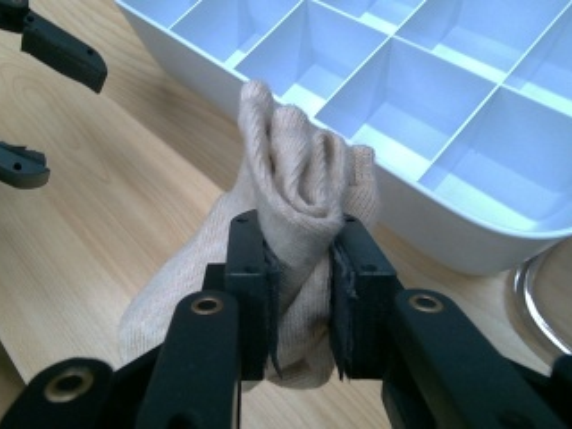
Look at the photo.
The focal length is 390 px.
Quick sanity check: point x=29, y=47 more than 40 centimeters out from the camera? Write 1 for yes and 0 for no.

0

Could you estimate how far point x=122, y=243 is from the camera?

25.9 centimeters

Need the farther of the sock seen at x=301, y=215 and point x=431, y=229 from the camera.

point x=431, y=229

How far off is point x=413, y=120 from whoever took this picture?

25.3 centimeters

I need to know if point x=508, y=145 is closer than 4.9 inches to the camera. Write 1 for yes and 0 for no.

0

